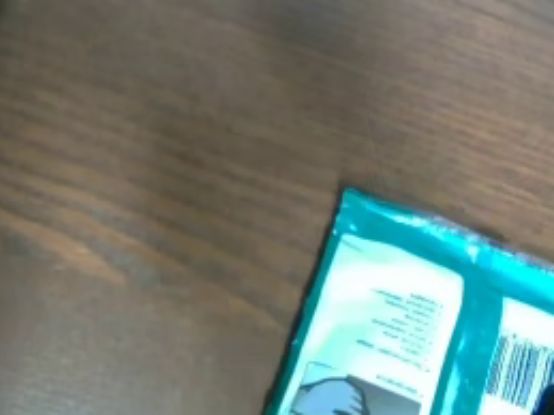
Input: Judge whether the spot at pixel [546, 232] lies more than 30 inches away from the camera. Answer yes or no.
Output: No.
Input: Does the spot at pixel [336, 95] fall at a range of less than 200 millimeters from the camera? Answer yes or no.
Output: No.
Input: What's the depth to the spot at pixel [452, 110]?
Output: Roughly 36.1 centimeters from the viewpoint.
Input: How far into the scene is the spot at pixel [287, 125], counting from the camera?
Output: Approximately 34.3 centimeters.
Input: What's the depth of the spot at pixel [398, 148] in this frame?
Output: It's 35.1 centimeters away.
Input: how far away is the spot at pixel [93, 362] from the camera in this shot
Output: It's about 30.0 centimeters away.
